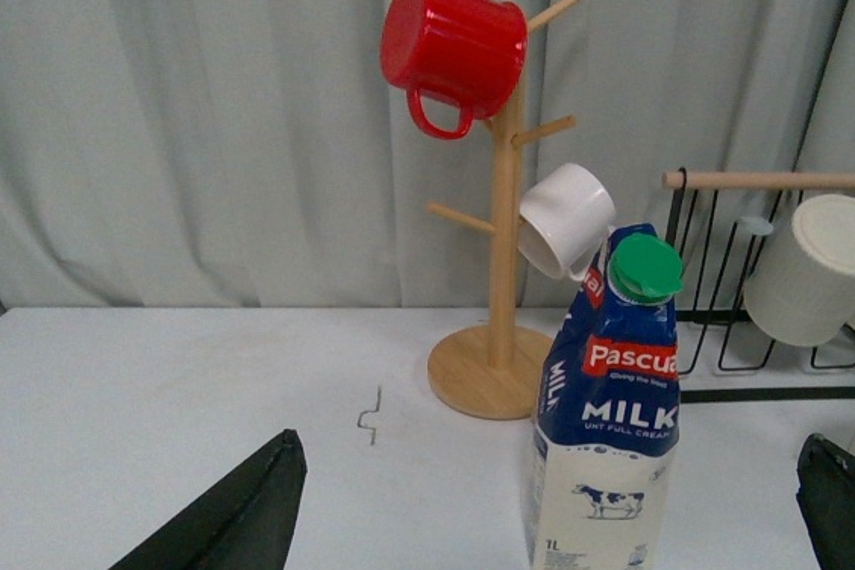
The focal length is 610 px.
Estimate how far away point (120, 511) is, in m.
0.406
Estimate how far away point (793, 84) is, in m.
0.506
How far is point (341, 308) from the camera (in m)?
0.630
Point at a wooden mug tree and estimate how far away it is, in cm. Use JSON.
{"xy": [482, 369], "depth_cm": 52.3}
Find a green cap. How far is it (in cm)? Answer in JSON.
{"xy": [645, 264], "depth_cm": 26.5}
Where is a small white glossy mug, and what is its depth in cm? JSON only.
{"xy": [567, 211], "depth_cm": 46.3}
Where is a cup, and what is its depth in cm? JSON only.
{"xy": [452, 43], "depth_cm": 34.9}
